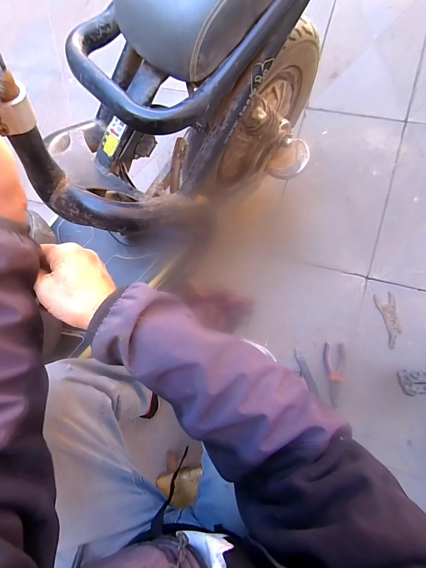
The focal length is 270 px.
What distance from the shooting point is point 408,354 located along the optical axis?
0.73 meters

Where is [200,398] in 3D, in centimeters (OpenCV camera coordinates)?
(-1.3, 11.1, 24.3)

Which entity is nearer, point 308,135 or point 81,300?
point 81,300

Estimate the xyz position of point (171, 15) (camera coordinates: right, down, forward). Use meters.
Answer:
(-0.043, -0.256, 0.286)

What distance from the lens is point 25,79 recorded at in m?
1.03

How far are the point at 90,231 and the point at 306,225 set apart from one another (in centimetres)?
62.3

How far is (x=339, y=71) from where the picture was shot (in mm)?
924

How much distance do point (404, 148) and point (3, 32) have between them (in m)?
1.48

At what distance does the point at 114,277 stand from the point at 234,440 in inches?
14.63

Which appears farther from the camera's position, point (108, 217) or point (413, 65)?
point (413, 65)

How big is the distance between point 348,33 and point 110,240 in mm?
939

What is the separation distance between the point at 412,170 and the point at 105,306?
0.95 metres

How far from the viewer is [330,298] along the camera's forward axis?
2.613ft

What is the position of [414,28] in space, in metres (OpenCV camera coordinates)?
(0.551, -0.698, 0.874)

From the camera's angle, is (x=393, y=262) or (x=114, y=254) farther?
(x=393, y=262)

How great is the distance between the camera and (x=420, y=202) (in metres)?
0.82

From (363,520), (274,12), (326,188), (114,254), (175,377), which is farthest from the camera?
(326,188)

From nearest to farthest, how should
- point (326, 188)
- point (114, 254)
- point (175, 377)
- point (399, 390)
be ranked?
point (175, 377)
point (114, 254)
point (399, 390)
point (326, 188)

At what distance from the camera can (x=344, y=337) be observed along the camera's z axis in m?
0.76

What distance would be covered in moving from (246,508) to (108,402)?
26.6 centimetres

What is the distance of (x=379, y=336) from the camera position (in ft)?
2.51

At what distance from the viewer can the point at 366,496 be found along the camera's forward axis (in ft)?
0.62

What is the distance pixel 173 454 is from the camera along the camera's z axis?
0.71 meters
